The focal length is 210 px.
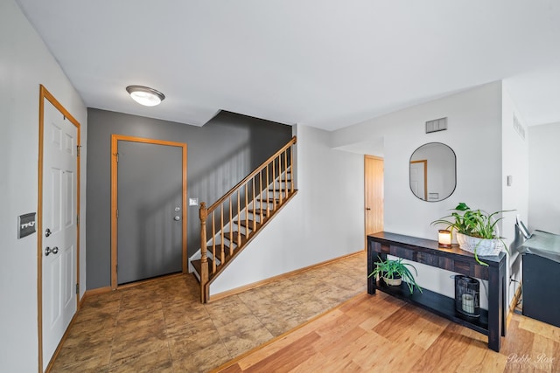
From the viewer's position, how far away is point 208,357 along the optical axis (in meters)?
1.70

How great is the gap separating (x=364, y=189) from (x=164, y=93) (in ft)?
12.4

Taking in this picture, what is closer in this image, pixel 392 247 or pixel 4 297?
pixel 4 297

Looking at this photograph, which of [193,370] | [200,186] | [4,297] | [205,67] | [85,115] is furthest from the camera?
[200,186]

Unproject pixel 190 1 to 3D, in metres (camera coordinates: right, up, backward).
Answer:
(-0.50, 1.04, -1.19)

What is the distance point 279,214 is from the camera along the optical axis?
318 centimetres

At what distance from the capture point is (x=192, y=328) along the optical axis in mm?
2061

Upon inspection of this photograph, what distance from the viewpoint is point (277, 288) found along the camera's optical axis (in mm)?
2863

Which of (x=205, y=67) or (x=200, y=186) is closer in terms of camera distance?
(x=205, y=67)

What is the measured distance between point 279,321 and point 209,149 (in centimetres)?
274

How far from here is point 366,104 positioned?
2652 millimetres

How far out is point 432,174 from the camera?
8.19 ft

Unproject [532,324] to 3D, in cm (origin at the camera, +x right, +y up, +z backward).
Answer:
(245, -134, -206)

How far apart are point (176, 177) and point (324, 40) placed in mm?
2767

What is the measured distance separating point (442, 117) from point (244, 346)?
10.2 ft

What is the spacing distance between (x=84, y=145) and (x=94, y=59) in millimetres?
1362

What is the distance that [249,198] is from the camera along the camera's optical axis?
4109 millimetres

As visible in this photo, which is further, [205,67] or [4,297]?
[205,67]

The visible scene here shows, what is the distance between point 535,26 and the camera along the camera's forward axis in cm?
137

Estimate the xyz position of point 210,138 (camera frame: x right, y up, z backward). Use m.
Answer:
(-1.19, 0.82, -3.62)

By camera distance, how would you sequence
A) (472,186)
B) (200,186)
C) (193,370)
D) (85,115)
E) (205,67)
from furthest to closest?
(200,186), (85,115), (472,186), (205,67), (193,370)

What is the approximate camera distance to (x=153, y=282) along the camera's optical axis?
304 cm

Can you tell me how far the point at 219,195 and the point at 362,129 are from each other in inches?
102
